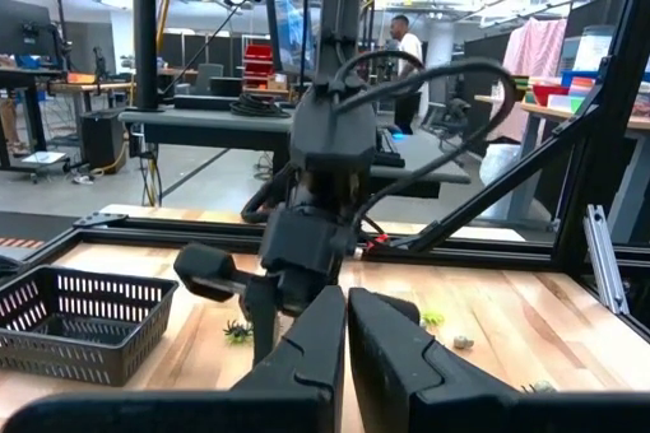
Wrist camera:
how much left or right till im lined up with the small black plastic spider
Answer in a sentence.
My estimate is 0.086 m to the left.

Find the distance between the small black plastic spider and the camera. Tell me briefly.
0.421 m, roughly.

